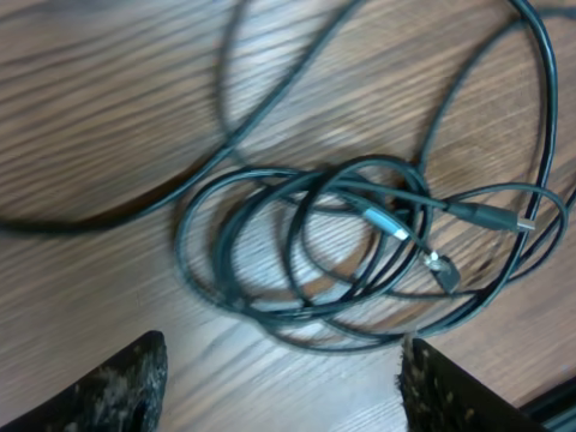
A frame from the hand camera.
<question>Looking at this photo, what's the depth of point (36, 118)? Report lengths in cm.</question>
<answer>15.5</answer>
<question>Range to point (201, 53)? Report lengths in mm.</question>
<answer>161</answer>
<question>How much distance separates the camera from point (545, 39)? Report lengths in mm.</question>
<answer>189</answer>
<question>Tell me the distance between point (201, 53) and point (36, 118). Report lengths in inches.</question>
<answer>2.8</answer>
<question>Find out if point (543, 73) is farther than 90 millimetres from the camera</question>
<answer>yes</answer>
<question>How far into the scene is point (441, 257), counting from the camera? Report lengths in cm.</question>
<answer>21.2</answer>
